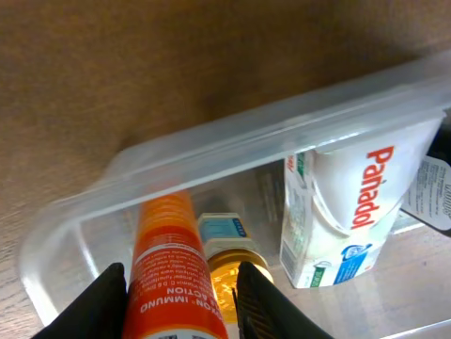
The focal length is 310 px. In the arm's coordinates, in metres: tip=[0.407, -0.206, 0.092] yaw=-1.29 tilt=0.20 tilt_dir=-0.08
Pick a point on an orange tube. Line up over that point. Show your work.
Orange tube: at (174, 306)
Where the gripper would land: (171, 181)
Error right in the picture ≈ -0.003 m
Error up in the picture ≈ 0.009 m (as if seen from straight overhead; perspective puts the point's pixel below the landing spot)
Picture right, in the arm's axes = (cos(yaw), sin(yaw)) = (cos(-1.29), sin(-1.29)) = (0.277, -0.961)
Picture up, in the arm's axes = (-sin(yaw), cos(yaw)) = (0.961, 0.277)
Move = error right × picture right + error up × picture up = -0.003 × (0.277, -0.961) + 0.009 × (0.961, 0.277) = (0.008, 0.005) m
Target = tip + move = (0.407, -0.206) + (0.008, 0.005) = (0.415, -0.201) m
Length of the move = √(0.008² + 0.005²) = 0.009 m
Lined up to begin with (within 0.02 m)? 0.009 < 0.02, so yes
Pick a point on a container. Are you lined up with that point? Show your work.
Container: at (418, 292)
Where the gripper would land: (171, 181)
Error right in the picture ≈ 0.191 m
Error up in the picture ≈ -0.093 m
Picture right, in the arm's axes = (cos(yaw), sin(yaw)) = (cos(-1.29), sin(-1.29)) = (0.277, -0.961)
Picture up, in the arm's axes = (-sin(yaw), cos(yaw)) = (0.961, 0.277)
Move = error right × picture right + error up × picture up = 0.191 × (0.277, -0.961) + (-0.093) × (0.961, 0.277) = (-0.036, -0.209) m
Target = tip + move = (0.407, -0.206) + (-0.036, -0.209) = (0.371, -0.415) m
Length of the move = √((-0.036)² + (-0.209)²) = 0.212 m
Lined up (within 0.02 m)? 0.212 ≥ 0.02, so no
